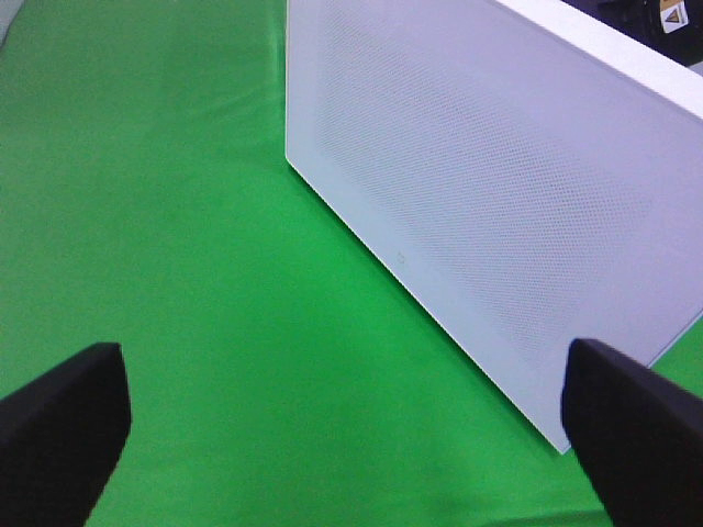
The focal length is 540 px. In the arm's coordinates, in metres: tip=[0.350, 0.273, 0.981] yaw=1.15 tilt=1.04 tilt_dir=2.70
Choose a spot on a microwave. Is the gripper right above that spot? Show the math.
Microwave: pixel (494, 198)
Spot straight below the gripper: below the image
Error right in the image ≈ 0.084 m
Error up in the image ≈ 0.152 m
Image right, in the arm's axes = (cos(yaw), sin(yaw)) = (cos(1.15), sin(1.15)) = (0.408, 0.913)
Image up, in the arm's axes = (-sin(yaw), cos(yaw)) = (-0.913, 0.408)
Move = error right · image right + error up · image up = 0.084 · (0.408, 0.913) + 0.152 · (-0.913, 0.408) = (-0.105, 0.139) m
New position = tip + move = (0.350, 0.273) + (-0.105, 0.139) = (0.245, 0.412) m
Distance to move = √((-0.105)² + 0.139²) = 0.174 m
Lined up (within 0.02 m)? 0.174 ≥ 0.02, so no
